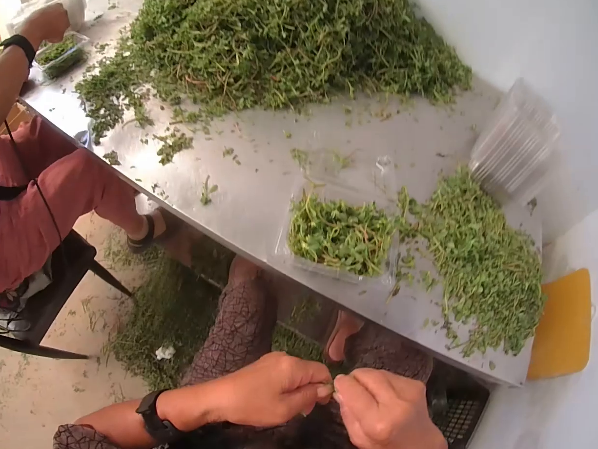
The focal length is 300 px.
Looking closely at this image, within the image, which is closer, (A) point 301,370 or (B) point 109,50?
(A) point 301,370

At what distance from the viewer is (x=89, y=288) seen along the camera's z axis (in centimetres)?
92.4

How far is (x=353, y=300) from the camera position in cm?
33.8

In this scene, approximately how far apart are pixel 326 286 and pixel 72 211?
54.0 cm

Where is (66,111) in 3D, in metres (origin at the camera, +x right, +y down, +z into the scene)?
(-0.405, -0.192, 0.379)

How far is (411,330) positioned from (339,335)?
19.89 inches

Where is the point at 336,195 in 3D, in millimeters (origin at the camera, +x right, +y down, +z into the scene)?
(50, -39, 396)

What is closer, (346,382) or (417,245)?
(346,382)

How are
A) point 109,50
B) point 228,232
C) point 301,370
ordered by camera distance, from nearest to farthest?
point 301,370 → point 228,232 → point 109,50

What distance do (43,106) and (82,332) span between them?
872 mm

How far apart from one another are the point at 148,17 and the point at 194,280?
0.77 m

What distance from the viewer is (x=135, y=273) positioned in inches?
39.89

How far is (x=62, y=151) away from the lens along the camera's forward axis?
0.53 metres

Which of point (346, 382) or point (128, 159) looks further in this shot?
point (128, 159)

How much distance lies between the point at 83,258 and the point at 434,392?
1.18 meters

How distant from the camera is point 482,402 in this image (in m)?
0.71

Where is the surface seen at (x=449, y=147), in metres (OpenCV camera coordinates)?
(0.280, -0.139, 0.496)

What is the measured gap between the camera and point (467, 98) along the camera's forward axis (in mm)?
605

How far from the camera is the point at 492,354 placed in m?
0.33

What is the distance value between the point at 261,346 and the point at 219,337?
2.91 inches

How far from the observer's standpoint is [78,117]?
0.38m

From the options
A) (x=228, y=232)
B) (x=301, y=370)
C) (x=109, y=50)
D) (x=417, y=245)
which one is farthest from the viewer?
(x=109, y=50)

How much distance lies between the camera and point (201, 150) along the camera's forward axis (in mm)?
391
